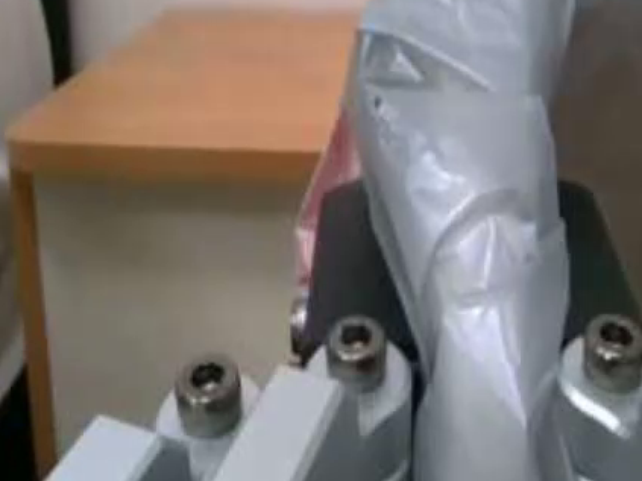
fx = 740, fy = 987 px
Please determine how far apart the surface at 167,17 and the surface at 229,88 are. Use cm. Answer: 22.0
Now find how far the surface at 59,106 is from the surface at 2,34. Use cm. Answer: 13.5
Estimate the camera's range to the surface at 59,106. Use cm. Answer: 41.4
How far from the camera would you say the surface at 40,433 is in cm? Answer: 42.2
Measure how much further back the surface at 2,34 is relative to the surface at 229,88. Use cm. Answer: 7.0
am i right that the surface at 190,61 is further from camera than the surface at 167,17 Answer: no
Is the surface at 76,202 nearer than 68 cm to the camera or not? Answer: yes
